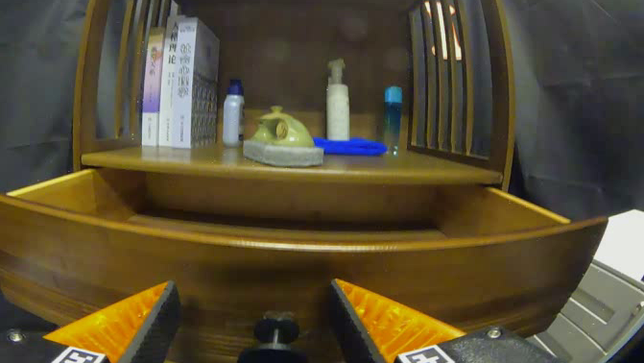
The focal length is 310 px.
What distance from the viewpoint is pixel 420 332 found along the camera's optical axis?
0.10 m

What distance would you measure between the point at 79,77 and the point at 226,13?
0.44 metres

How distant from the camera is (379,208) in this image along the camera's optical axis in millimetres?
496

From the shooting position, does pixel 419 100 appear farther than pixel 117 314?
Yes

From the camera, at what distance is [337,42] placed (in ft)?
2.10

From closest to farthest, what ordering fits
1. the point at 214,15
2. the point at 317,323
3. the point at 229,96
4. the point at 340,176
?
the point at 317,323
the point at 340,176
the point at 229,96
the point at 214,15

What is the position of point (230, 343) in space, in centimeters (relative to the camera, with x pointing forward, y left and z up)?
(15.6, 4.6, -11.0)

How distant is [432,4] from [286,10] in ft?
1.07

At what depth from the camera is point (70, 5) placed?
24.75 inches

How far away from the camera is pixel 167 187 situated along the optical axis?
0.46m

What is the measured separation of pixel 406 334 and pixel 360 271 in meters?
0.05

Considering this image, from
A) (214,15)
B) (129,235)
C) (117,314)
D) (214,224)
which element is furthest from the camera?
(214,15)

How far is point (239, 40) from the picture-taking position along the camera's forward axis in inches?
23.92

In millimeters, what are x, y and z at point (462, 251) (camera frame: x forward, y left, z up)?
(158, -79, -44)

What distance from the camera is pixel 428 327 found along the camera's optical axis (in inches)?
4.03

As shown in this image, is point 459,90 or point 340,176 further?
point 459,90

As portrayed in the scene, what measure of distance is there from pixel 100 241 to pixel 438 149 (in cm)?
53.3

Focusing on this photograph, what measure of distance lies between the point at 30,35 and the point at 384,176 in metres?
1.07

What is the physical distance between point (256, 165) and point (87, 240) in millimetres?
226

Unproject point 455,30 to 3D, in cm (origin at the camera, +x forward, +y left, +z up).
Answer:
(44.3, -24.5, 27.9)

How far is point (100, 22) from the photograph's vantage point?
10.94 inches

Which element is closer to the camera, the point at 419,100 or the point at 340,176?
the point at 340,176

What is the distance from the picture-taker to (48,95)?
64.0 centimetres
